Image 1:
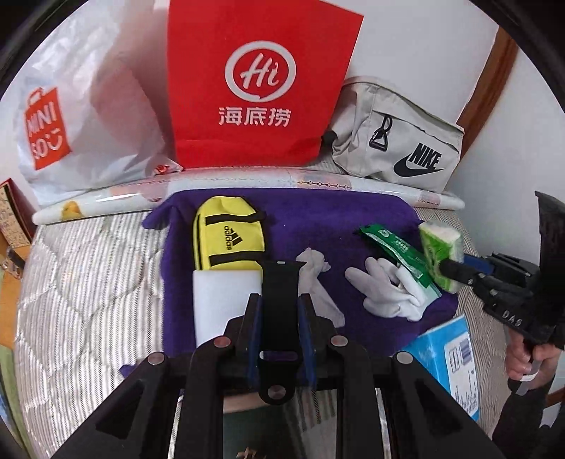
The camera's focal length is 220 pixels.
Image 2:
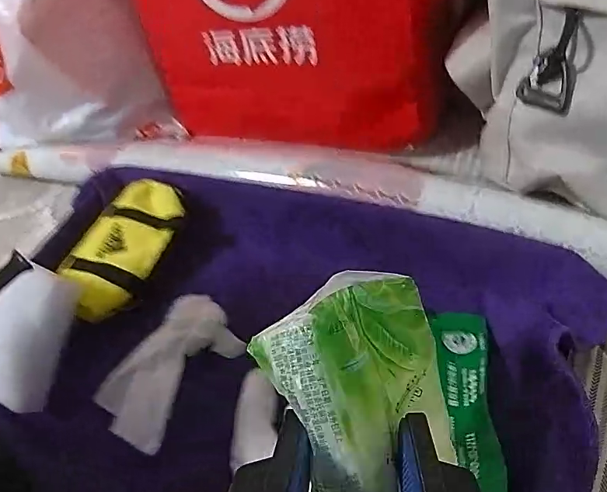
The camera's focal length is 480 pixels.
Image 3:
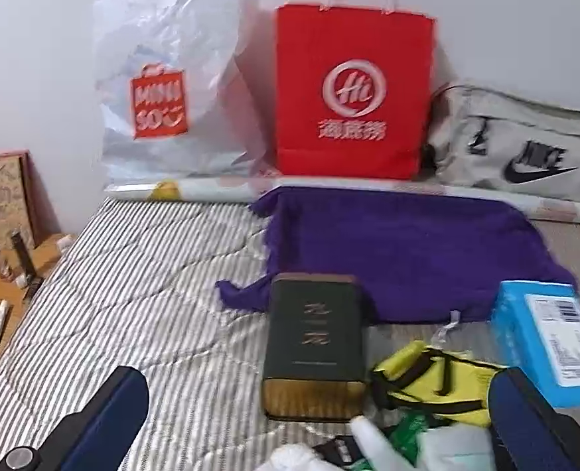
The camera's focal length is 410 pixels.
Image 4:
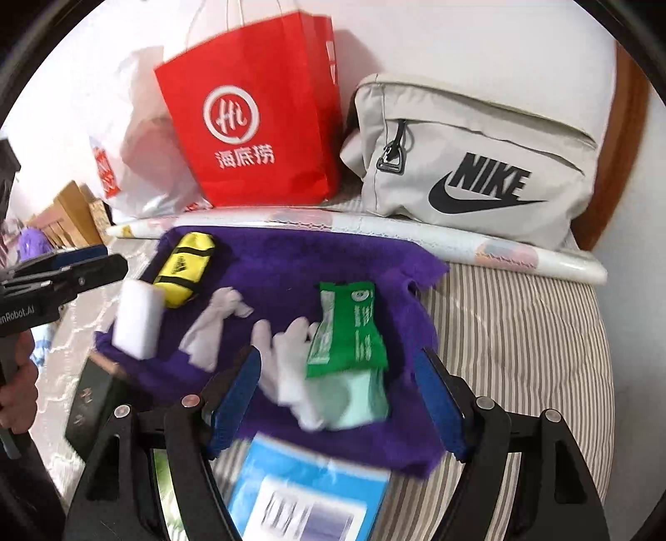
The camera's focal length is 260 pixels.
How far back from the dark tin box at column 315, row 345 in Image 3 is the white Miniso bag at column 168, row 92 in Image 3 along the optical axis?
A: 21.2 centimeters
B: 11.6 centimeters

A: 21.2 centimeters

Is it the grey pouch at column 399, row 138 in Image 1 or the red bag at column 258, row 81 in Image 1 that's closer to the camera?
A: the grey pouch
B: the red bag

B: the red bag

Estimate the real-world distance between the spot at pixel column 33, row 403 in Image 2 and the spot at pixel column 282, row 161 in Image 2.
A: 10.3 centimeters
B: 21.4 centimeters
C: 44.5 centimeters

B: 21.4 centimeters

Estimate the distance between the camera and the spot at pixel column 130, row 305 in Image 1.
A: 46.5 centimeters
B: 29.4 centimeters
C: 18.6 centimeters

C: 18.6 centimeters

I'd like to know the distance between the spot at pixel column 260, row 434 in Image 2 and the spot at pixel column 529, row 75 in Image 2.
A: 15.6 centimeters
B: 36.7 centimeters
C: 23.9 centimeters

C: 23.9 centimeters

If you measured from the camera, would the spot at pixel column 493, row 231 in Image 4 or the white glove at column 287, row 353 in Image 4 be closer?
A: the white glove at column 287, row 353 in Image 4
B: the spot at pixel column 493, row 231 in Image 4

A: the white glove at column 287, row 353 in Image 4

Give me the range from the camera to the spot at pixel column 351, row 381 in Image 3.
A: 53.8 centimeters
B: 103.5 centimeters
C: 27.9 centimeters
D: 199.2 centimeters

C: 27.9 centimeters

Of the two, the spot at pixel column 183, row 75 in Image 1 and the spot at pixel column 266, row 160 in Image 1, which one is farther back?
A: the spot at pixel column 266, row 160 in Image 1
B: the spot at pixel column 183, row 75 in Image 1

A: the spot at pixel column 266, row 160 in Image 1

